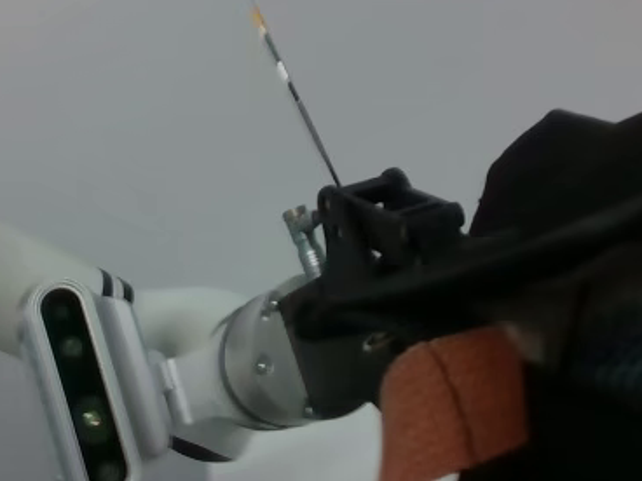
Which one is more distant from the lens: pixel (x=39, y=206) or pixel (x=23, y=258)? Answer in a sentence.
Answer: It's pixel (x=39, y=206).
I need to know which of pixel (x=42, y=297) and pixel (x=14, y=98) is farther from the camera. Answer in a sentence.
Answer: Pixel (x=14, y=98) sits farther back.
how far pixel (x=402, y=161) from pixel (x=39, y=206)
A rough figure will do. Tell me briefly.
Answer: Around 30 cm, point to point.
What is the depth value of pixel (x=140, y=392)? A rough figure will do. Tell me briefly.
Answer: About 37 cm from the camera.
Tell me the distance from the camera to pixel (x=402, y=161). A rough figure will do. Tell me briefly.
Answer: About 88 cm.
